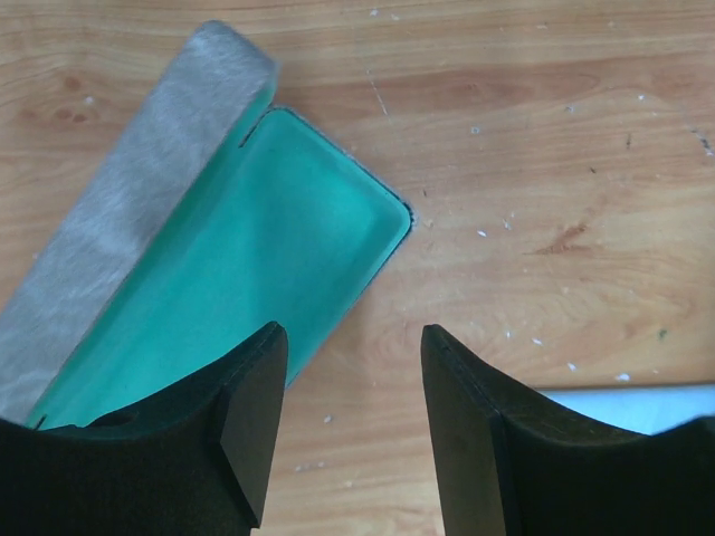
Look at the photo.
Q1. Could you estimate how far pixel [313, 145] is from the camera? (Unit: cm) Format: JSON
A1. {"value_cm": 17.5}

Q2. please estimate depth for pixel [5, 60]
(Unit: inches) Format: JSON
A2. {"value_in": 6.4}

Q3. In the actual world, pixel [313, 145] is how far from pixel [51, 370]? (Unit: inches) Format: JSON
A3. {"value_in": 4.4}

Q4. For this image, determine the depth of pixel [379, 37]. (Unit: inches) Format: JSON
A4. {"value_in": 6.9}

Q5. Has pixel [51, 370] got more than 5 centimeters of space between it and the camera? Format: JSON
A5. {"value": true}

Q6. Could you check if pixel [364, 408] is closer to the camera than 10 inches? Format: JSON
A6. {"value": true}

